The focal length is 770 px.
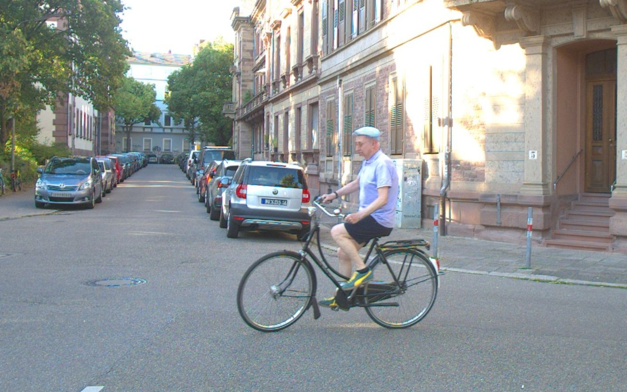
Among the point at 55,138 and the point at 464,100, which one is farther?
the point at 55,138

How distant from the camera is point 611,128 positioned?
618 inches

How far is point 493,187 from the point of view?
16064 mm

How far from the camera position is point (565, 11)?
1473 centimetres

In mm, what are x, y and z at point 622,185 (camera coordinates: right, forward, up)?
(5709, 13909, 178)

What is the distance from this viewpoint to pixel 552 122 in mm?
15141

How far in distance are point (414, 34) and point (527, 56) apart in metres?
4.37

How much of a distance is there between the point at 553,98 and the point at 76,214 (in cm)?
1367

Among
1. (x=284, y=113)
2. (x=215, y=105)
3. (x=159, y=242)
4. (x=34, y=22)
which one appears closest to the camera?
(x=159, y=242)

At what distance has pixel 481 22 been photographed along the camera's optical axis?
15.5 metres

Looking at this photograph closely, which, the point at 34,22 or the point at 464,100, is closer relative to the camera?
the point at 464,100

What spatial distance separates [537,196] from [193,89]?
65518 mm

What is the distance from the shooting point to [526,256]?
13442mm

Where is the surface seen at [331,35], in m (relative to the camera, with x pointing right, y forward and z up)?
(0.71, 29.64, 5.95)

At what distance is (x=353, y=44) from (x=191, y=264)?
1583 cm

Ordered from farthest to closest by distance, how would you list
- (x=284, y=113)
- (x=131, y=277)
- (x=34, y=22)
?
(x=284, y=113), (x=34, y=22), (x=131, y=277)

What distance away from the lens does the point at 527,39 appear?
1514 cm

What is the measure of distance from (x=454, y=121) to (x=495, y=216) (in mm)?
2317

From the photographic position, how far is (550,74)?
15111 mm

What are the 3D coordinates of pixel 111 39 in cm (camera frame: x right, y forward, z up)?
(-865, 3320, 639)

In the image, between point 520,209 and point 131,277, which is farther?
point 520,209

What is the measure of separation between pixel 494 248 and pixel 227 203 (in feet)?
23.0

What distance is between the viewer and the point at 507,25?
1571 centimetres
